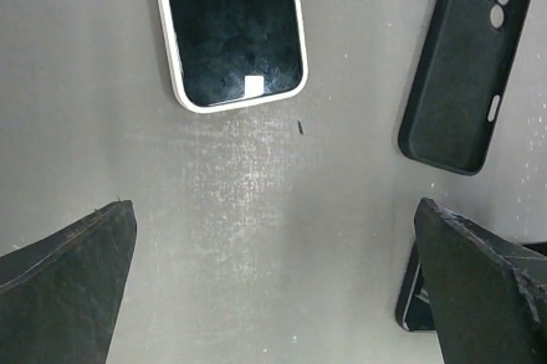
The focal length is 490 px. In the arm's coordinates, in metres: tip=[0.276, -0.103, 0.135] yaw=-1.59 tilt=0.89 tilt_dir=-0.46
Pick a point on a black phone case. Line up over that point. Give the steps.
Black phone case: pixel (446, 128)
Going straight down, the gripper lands at: (169, 169)
Offset right in the picture ≈ 0.196 m
Offset up in the picture ≈ 0.017 m
Picture right, in the arm's axes = (cos(yaw), sin(yaw)) = (cos(-1.59), sin(-1.59)) = (-0.019, -1.000)
Picture up, in the arm's axes = (-sin(yaw), cos(yaw)) = (1.000, -0.019)
Move = offset right × picture right + offset up × picture up = 0.196 × (-0.019, -1.000) + 0.017 × (1.000, -0.019) = (0.013, -0.196) m
Goal = tip + move = (0.276, -0.103) + (0.013, -0.196) = (0.289, -0.299) m
Length of the move = √(0.013² + (-0.196)²) = 0.196 m
Lined up to begin with (within 0.02 m)? 0.196 ≥ 0.02, so no
